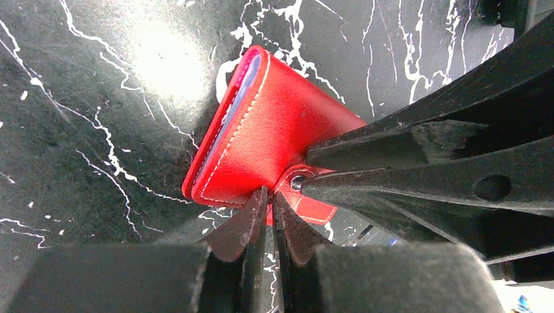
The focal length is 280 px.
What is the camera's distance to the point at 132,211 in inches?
4.93

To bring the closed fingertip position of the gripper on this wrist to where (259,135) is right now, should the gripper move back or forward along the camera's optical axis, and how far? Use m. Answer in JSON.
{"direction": "back", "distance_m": 0.019}

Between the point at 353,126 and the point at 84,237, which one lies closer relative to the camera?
the point at 84,237

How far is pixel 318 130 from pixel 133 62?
9.1cm

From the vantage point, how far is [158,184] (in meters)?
0.127

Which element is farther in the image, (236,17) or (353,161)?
(353,161)

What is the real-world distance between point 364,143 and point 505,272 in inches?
3.04

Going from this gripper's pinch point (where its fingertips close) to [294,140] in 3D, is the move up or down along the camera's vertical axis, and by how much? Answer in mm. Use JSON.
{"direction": "up", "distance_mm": 27}

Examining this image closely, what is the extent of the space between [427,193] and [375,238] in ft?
0.787

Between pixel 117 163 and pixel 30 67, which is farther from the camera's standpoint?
pixel 117 163

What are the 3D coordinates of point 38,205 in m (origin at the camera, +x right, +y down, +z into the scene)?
(-0.085, 0.017, 0.102)

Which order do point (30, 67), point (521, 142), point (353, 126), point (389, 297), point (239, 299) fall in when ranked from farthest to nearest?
point (353, 126)
point (521, 142)
point (30, 67)
point (239, 299)
point (389, 297)

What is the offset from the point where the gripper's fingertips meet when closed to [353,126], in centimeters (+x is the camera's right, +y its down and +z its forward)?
(5.0, -3.7, 1.7)

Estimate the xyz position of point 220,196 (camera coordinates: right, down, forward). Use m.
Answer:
(-0.024, 0.018, 0.135)

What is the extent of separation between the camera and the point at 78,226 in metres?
0.114

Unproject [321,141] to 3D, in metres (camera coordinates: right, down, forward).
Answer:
(0.027, -0.010, 0.154)

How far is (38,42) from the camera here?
0.083 m

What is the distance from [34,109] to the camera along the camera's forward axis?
0.294 feet

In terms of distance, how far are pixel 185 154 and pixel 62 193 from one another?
0.160 ft

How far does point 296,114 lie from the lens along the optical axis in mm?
137

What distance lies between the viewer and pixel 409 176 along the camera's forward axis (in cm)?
10.3

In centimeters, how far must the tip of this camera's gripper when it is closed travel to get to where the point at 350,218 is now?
13.4

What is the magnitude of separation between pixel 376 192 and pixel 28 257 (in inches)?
5.51

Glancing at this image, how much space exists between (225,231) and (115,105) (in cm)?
6.2

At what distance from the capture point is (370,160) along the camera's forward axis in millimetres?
139

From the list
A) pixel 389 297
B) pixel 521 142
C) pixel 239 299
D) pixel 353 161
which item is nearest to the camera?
pixel 389 297

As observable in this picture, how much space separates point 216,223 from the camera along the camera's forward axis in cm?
15.9
